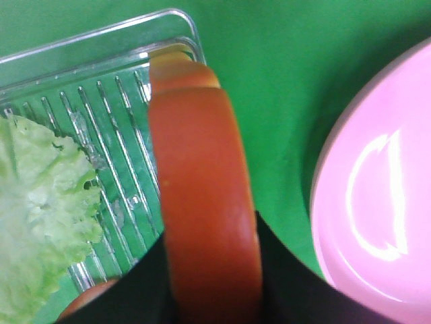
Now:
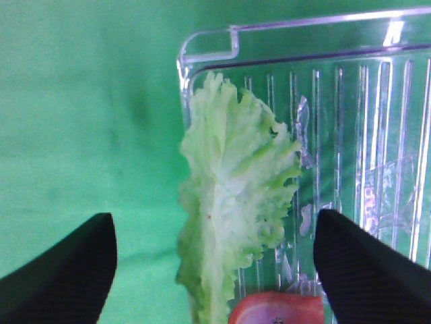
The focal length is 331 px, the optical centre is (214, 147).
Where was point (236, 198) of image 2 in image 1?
[41, 206]
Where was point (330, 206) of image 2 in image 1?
[135, 198]
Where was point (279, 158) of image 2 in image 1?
[74, 166]
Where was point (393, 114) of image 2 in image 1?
hidden
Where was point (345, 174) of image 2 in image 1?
[137, 168]
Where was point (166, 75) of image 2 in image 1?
out of view
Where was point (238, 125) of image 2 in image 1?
[22, 146]
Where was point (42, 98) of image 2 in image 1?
out of view
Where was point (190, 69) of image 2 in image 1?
out of view
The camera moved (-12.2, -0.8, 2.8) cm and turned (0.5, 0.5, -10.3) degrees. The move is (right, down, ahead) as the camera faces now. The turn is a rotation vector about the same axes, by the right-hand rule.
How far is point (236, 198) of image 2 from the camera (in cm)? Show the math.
Same point in image 1: (41, 206)
Lens distortion: small
With the camera's turn undone = (41, 206) rotated by (-0.5, -0.5, 10.3) degrees = (29, 177)
Shift in x = 29 − 236 = -207 px
Pixels from centre = 29 − 214 = -185 px
Depth = (focal length × move right − pixels from centre × move ahead) / shift = (331 × (-12.2) − (-185) × 2.8) / (-207) = (-4038.2 − (-518)) / (-207) = -3520.2 / (-207) = 17.0 cm
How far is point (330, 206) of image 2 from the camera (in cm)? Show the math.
Same point in image 1: (135, 198)
Lens distortion: small
With the camera's turn undone = (135, 198) rotated by (-0.5, -0.5, 10.3) degrees = (124, 186)
Shift in x = 124 − 330 = -206 px
Pixels from centre = 124 − 214 = -90 px
Depth = (focal length × move right − pixels from centre × move ahead) / shift = (331 × (-12.2) − (-90) × 2.8) / (-206) = (-4038.2 − (-252)) / (-206) = -3786.2 / (-206) = 18.4 cm
